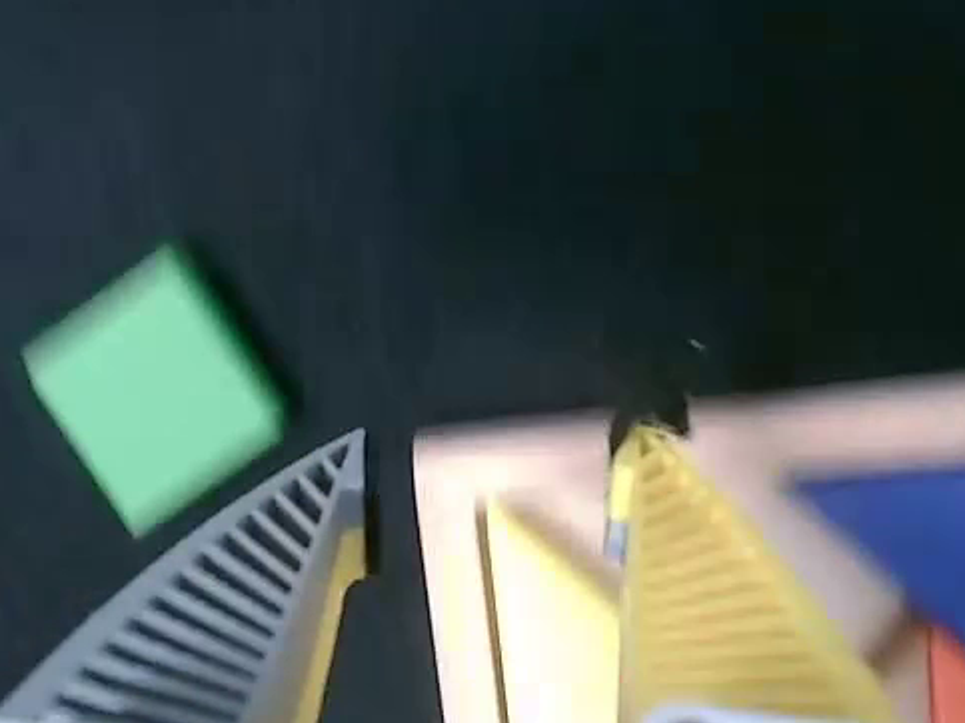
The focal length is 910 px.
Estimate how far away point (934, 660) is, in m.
0.150
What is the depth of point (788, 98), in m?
0.145
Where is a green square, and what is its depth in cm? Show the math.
Position in the image: (154, 384)
Edge pixels: (75, 446), (234, 333)
Span in the image = √((234 − 75)² + (446 − 333)²) = 195 px
Actual span ≈ 3.6 cm
Distance = focal length × actual span ÷ span in the image = 910 × 3.6 ÷ 195 = 16.8 cm
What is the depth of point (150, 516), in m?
0.165
